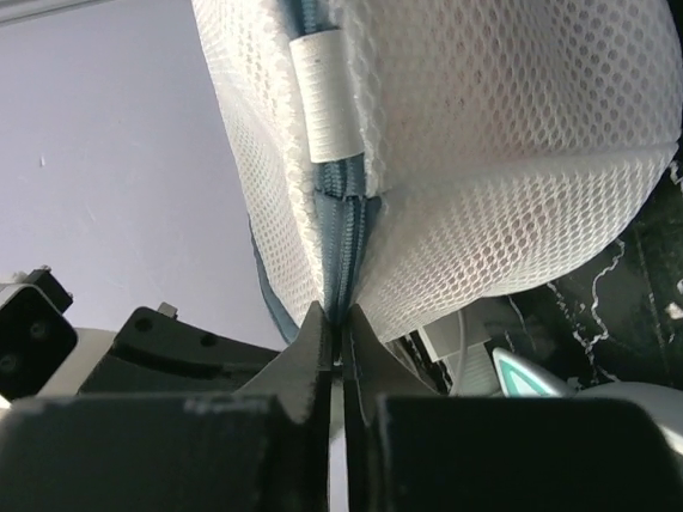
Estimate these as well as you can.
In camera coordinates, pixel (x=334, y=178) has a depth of 11.0 cm.
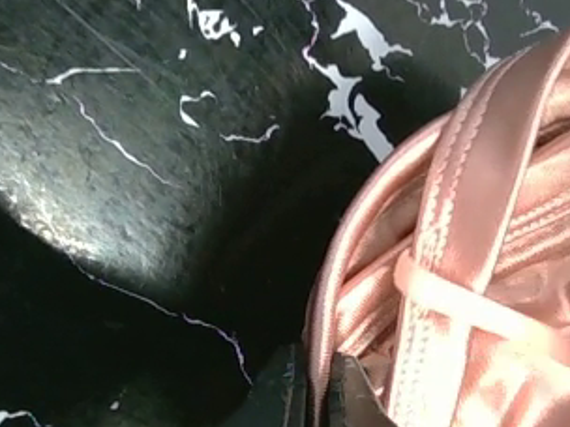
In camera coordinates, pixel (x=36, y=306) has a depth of 14.1 cm.
